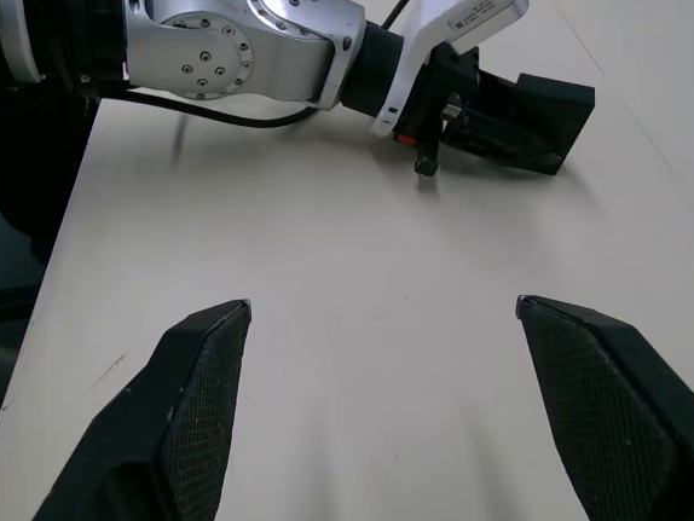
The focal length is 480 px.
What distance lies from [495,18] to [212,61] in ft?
0.466

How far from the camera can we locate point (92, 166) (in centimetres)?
29.2

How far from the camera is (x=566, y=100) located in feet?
0.896

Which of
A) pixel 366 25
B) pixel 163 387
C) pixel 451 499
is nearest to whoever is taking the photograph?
pixel 163 387

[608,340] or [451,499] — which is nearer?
[608,340]

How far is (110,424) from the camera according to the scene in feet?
0.197

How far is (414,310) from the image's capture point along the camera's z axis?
24.9 centimetres

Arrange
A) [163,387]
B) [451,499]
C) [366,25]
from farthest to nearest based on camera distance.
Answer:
[366,25], [451,499], [163,387]

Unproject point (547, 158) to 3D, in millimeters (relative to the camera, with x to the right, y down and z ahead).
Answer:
(123, -62, 298)

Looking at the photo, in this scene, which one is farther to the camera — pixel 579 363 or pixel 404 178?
pixel 404 178

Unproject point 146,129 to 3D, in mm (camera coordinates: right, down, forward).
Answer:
(-131, -86, 315)

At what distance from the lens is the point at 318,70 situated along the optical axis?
268 millimetres

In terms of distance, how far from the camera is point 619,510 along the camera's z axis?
6.8 cm

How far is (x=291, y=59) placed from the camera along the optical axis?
25.8 centimetres

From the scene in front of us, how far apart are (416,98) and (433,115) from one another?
1.5 cm

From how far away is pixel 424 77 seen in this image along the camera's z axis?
0.264 metres

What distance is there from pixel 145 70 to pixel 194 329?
21.5 cm

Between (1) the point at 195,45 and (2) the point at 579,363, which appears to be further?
(1) the point at 195,45

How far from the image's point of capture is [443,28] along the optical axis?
0.790ft

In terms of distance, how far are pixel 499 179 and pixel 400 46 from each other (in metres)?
0.106

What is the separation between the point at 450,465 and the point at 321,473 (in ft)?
0.182

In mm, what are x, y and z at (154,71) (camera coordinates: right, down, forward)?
(-100, -98, 248)

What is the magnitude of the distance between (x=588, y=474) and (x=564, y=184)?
0.900 feet
